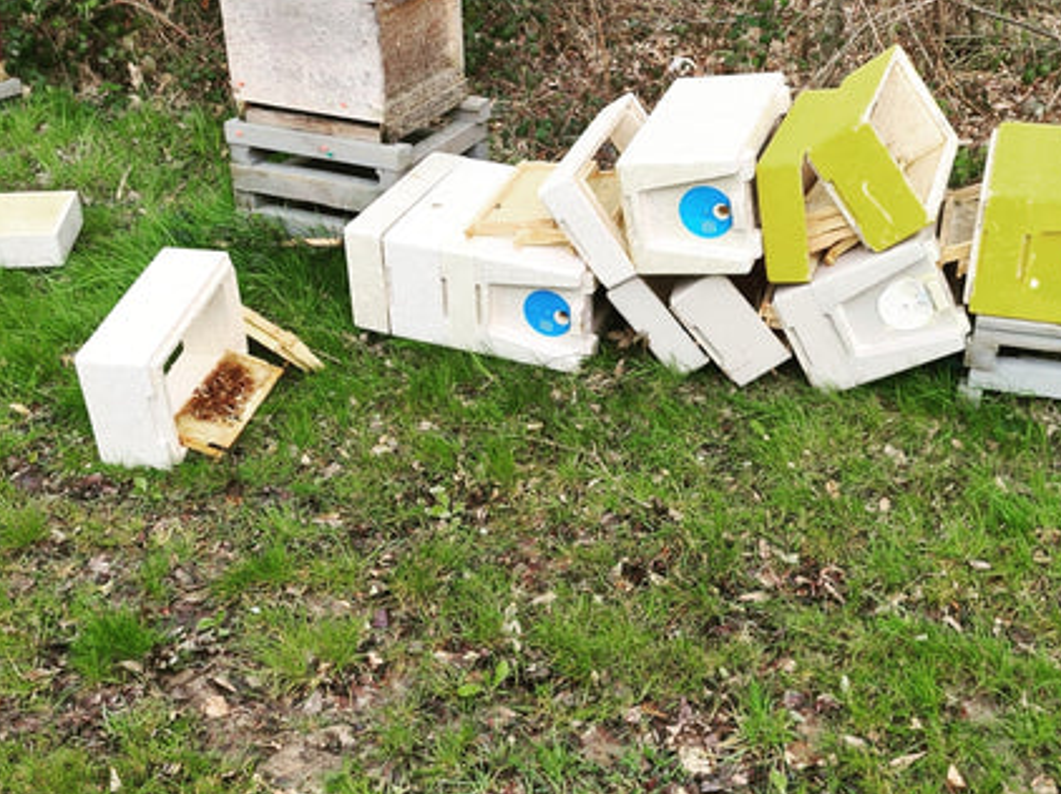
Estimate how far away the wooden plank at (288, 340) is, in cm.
499.6
